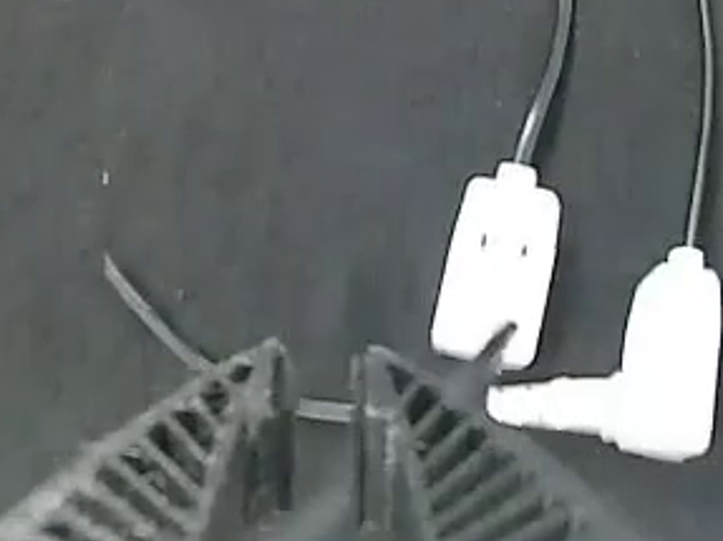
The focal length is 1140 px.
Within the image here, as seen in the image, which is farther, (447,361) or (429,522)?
(447,361)

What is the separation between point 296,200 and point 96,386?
0.256 feet

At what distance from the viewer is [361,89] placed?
0.345 m

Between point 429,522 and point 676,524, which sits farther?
point 676,524

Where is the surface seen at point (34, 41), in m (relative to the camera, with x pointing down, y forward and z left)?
(-0.070, 0.347, 0.100)

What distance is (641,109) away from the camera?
343 mm

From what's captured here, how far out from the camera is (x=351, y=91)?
1.131 feet

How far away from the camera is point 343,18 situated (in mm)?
348

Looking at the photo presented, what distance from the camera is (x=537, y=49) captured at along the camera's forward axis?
0.346 m

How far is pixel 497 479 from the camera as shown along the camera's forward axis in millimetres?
105

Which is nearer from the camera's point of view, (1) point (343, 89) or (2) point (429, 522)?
(2) point (429, 522)

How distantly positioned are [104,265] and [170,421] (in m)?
0.231

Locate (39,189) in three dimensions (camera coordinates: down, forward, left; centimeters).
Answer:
(-2.4, 34.0, 9.5)

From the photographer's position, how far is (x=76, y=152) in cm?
34.2

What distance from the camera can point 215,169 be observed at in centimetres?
34.1

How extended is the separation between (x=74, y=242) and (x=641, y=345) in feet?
0.539

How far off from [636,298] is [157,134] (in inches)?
5.82

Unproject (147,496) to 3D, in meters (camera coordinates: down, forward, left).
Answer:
(0.020, 0.102, 0.019)

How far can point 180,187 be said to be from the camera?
0.340 metres

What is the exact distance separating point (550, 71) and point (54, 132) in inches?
5.92
